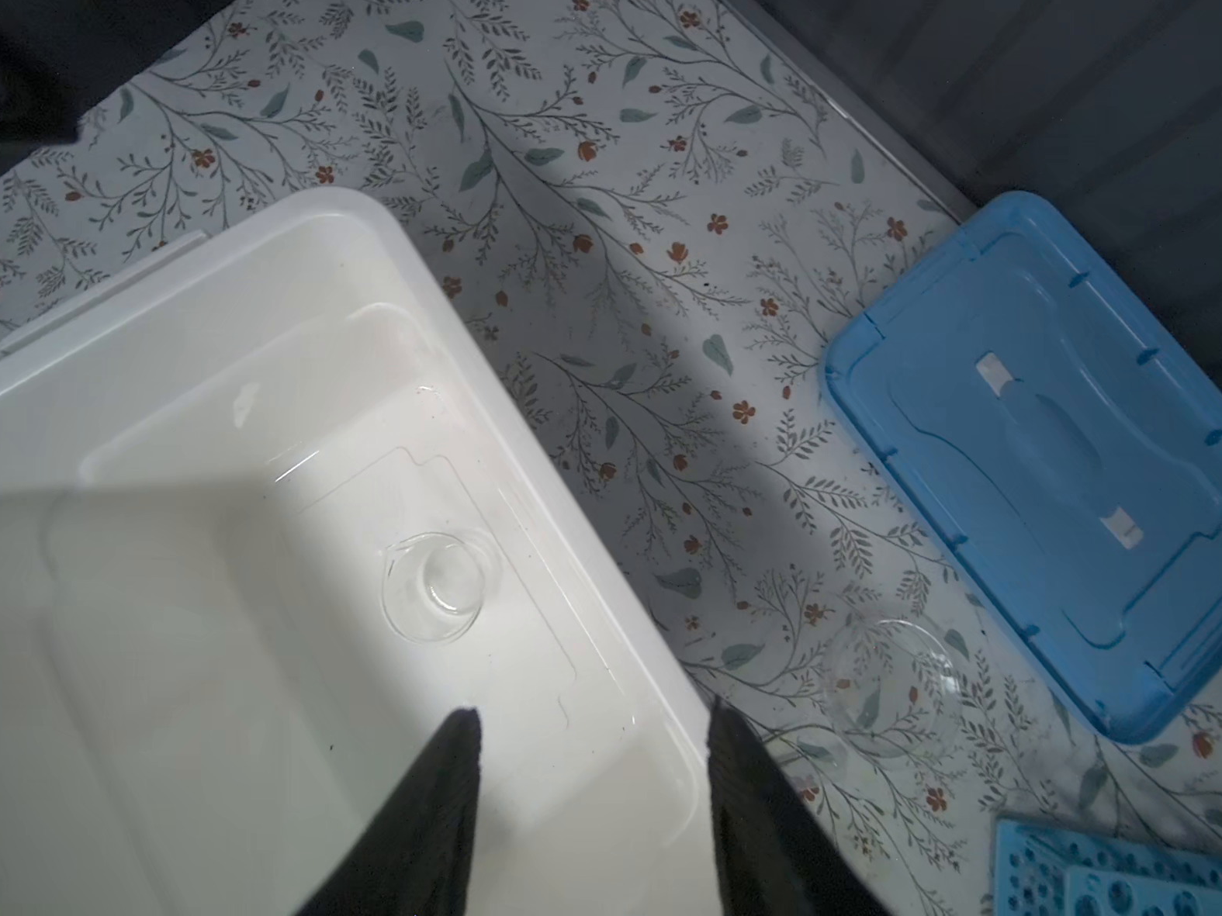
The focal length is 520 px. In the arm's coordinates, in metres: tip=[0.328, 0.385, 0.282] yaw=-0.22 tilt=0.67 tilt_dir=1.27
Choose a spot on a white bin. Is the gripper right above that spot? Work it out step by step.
White bin: pixel (103, 694)
Going straight down, the gripper lands at: (568, 603)
Offset right in the picture ≈ -0.216 m
Offset up in the picture ≈ -0.028 m
Picture right, in the arm's axes = (cos(yaw), sin(yaw)) = (cos(-0.22), sin(-0.22)) = (0.976, -0.218)
Picture up, in the arm's axes = (-sin(yaw), cos(yaw)) = (0.218, 0.976)
Move = offset right · picture right + offset up · picture up = -0.216 · (0.976, -0.218) + (-0.028) · (0.218, 0.976) = (-0.217, 0.020) m
Goal = tip + move = (0.328, 0.385) + (-0.217, 0.020) = (0.111, 0.405) m
Distance to move = √((-0.217)² + 0.020²) = 0.218 m
Lined up (within 0.02 m)? 0.218 ≥ 0.02, so no
